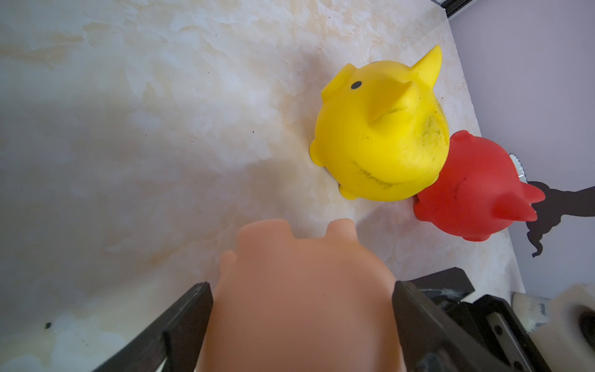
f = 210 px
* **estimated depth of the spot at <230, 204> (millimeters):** 161
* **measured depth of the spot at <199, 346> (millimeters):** 87
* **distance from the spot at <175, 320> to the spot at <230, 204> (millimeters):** 94
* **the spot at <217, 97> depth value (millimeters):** 169
